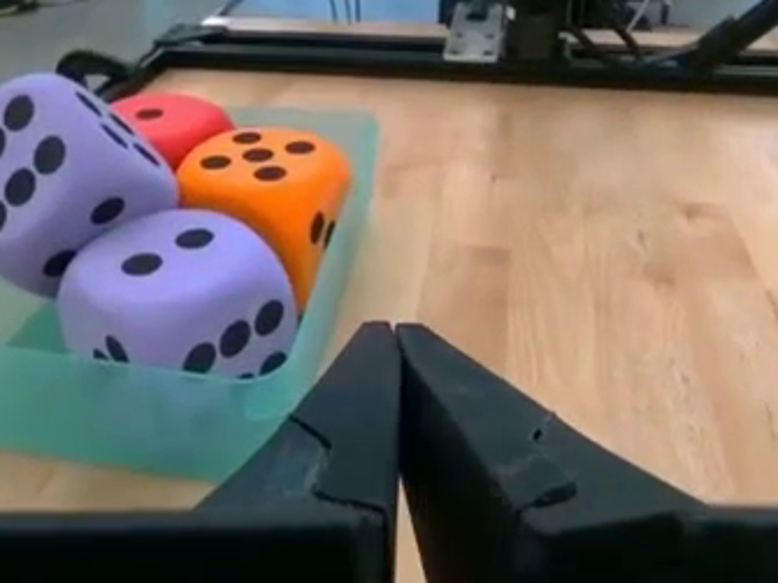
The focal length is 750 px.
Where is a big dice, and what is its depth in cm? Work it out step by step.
Pixel: (265, 175)
Opposite edges: (218, 137), (330, 238)
Span in the image = sqrt((330 - 218)^2 + (238 - 137)^2) = 151 px
Real span ≈ 8.5 cm
Depth = focal length * real span / span in the image = 750 * 8.5 / 151 = 42.2 cm
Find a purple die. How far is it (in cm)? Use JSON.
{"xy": [54, 173], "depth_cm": 32.5}
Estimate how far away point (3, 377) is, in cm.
30.7
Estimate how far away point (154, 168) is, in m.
0.358
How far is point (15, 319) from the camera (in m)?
0.389
